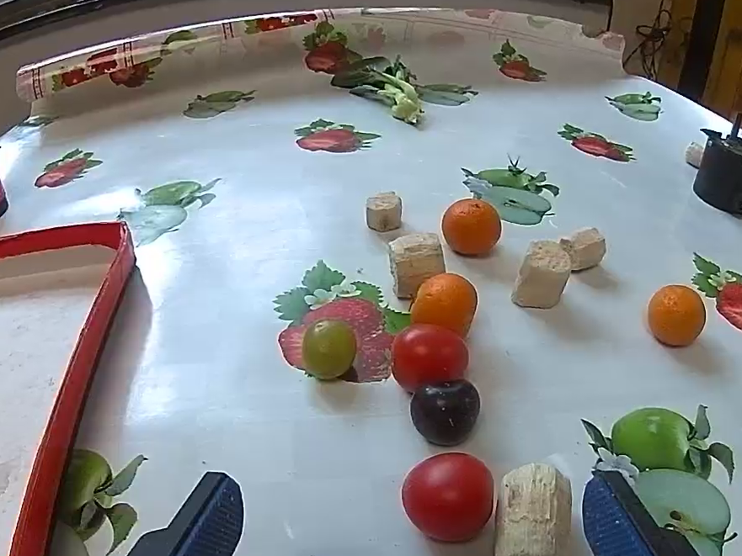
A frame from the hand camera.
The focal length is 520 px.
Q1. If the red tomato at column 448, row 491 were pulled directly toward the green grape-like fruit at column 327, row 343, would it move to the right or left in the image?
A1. left

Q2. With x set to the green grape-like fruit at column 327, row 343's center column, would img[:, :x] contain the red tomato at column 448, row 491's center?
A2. no

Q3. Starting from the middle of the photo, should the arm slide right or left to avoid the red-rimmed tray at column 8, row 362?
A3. right

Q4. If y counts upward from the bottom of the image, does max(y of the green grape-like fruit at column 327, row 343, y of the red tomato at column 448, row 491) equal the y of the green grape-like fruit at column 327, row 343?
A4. yes

